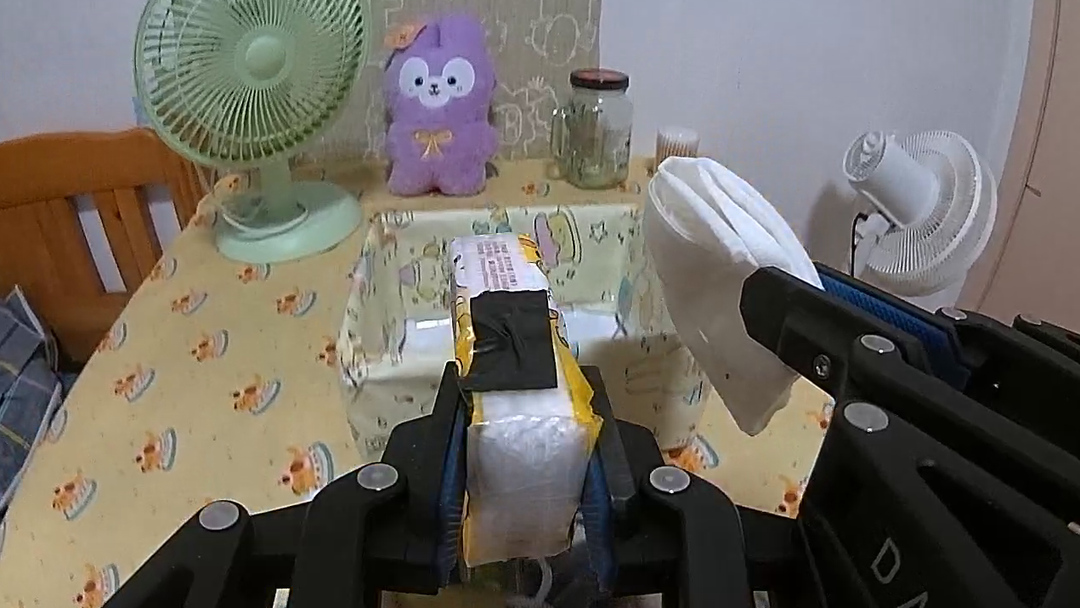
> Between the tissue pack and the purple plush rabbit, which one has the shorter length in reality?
tissue pack
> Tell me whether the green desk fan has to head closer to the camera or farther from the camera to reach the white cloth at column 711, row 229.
closer
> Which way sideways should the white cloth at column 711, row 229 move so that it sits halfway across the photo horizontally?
left
